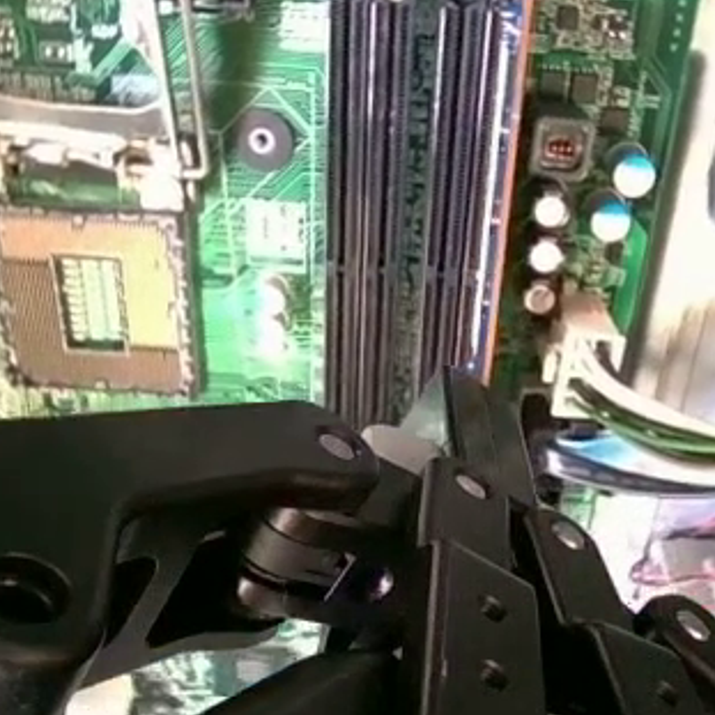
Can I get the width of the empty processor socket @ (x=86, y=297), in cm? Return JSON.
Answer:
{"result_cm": 4.1}
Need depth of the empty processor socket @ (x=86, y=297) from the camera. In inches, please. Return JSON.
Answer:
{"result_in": 7.7}
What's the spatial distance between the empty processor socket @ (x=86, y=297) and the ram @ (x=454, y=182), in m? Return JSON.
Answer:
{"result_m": 0.084}
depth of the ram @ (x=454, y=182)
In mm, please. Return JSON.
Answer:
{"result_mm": 178}
